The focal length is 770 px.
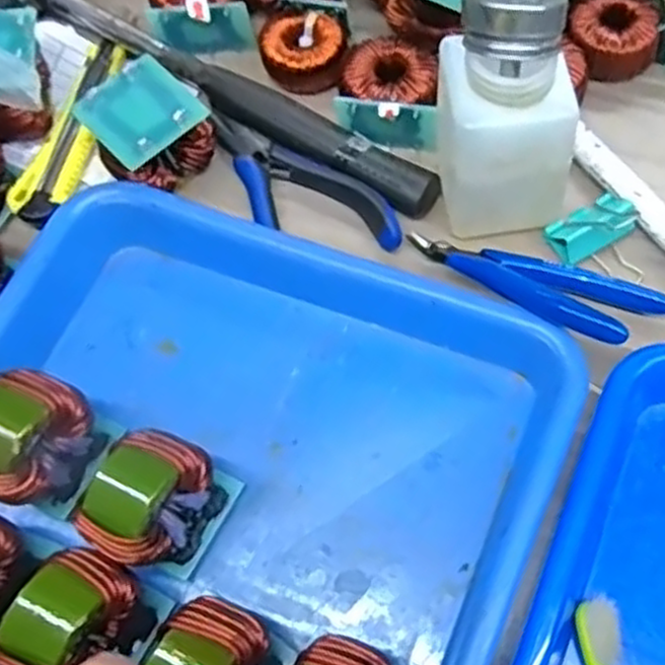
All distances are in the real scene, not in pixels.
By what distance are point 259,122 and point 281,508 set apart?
19.5 cm

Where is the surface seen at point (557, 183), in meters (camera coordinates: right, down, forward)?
(0.102, -0.067, 0.341)

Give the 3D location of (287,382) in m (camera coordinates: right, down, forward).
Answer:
(-0.019, 0.023, 0.353)

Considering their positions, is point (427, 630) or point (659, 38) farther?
point (659, 38)

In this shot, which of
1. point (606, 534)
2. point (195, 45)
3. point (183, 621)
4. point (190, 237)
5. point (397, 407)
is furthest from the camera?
point (195, 45)

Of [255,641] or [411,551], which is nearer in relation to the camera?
[255,641]

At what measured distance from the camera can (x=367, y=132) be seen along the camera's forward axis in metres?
0.40

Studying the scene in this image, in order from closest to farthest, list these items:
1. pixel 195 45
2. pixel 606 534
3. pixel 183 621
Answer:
pixel 183 621 → pixel 606 534 → pixel 195 45

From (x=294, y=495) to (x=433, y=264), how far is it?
129 mm

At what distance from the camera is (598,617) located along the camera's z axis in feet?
0.91

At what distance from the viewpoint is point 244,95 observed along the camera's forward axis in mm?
408

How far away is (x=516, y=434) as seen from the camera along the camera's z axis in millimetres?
321

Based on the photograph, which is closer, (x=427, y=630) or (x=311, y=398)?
(x=427, y=630)

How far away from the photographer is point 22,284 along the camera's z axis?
362 mm

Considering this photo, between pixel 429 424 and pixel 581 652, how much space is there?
0.370 feet

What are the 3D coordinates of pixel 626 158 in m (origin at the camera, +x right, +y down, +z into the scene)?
(0.151, -0.089, 0.381)

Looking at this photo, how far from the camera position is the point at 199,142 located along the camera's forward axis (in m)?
0.40

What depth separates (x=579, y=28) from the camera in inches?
15.50

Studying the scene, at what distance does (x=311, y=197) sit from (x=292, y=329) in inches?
3.04

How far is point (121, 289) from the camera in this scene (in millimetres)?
384

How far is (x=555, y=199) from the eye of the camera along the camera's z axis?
0.35 m

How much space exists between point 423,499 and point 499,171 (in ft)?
0.47

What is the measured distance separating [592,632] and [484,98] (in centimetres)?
21.5
